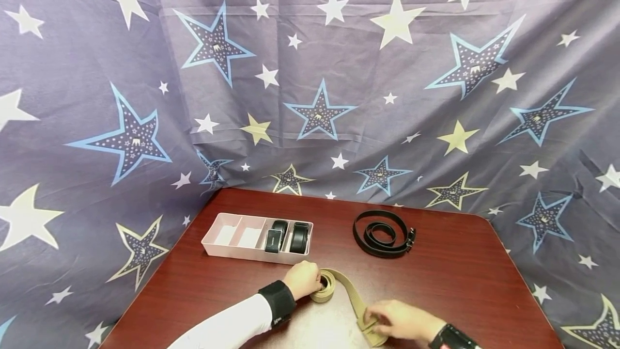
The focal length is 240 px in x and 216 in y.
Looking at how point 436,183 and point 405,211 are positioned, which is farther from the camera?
point 405,211

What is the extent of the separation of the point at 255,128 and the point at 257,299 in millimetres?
500

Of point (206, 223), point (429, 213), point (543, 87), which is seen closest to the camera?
point (543, 87)

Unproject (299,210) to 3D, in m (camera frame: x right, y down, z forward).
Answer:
(-0.073, 0.139, 0.831)

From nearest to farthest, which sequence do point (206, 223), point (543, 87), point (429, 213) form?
point (543, 87), point (206, 223), point (429, 213)

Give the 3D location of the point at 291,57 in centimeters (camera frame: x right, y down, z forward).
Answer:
(-6.9, -30.8, 55.9)

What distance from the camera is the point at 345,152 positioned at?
74.2 cm

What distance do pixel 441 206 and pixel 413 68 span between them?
1.767 feet

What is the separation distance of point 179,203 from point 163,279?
0.218 meters

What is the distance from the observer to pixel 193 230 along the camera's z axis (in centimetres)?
74.1

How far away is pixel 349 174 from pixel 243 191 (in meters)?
0.403

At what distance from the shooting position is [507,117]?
570 millimetres

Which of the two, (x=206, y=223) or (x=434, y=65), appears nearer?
(x=434, y=65)

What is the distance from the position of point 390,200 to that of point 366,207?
92mm

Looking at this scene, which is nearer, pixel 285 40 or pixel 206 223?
pixel 285 40

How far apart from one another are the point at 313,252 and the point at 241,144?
0.440 metres

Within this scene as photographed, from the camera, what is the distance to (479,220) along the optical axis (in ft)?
2.738

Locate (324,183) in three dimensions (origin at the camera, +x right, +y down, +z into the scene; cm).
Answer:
(1.5, 3.6, 86.6)

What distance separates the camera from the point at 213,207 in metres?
0.805

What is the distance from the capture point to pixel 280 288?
1.545 feet

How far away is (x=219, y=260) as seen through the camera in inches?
26.05

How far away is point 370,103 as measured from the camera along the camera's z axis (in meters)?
0.650

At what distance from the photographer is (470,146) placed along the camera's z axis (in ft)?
2.077
